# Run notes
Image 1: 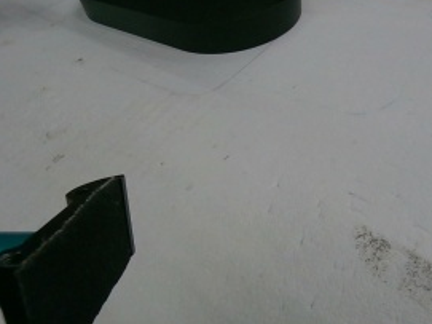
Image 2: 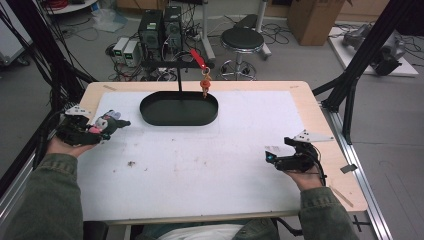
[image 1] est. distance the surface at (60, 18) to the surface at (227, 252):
40.8 centimeters.
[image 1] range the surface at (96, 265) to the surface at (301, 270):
11.8 centimeters.
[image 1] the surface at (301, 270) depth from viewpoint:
16.7 centimeters.
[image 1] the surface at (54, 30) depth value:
43.6 centimeters.
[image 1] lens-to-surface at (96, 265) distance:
7.7 centimeters.
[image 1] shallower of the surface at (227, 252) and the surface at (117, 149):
The surface at (227, 252).
